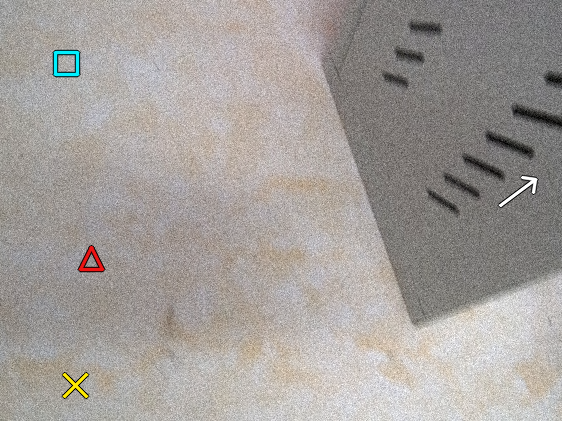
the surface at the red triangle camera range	28 cm
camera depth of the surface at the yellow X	26 cm
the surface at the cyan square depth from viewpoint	33 cm
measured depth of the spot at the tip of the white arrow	17 cm
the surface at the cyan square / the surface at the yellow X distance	20 cm
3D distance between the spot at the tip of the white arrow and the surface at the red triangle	25 cm
